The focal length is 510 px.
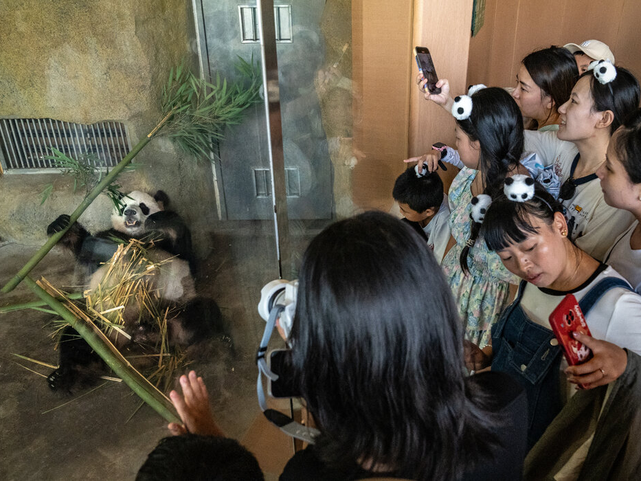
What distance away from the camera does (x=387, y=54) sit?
210 centimetres

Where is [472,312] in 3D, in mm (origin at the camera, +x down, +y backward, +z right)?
(233, -1632, 494)

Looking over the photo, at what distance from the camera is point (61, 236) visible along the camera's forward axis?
2.47 ft

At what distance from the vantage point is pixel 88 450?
0.84 meters

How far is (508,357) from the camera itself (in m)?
1.12

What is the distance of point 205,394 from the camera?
3.05ft

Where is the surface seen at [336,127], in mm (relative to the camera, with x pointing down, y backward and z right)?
(-432, -1929, 63)

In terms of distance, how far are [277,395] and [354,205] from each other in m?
1.41

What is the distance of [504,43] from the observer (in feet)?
10.6

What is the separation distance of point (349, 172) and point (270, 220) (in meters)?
0.70

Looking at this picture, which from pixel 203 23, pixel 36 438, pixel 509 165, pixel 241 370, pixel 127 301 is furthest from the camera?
pixel 509 165

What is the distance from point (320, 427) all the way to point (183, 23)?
81 cm

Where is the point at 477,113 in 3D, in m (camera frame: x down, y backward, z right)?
(-0.39, -1.53, 0.48)

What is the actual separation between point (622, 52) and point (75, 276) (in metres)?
3.62

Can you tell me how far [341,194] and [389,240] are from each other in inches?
55.1

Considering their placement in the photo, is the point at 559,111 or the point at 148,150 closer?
the point at 148,150

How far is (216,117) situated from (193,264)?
34 centimetres

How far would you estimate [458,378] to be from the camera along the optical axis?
2.19 ft

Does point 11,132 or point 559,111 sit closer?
point 11,132

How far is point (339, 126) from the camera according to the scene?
1.95 meters

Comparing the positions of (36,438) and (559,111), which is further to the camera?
(559,111)

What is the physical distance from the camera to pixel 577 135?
1.54 metres

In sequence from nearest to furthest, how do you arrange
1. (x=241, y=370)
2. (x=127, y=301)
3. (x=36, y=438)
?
(x=36, y=438) → (x=127, y=301) → (x=241, y=370)
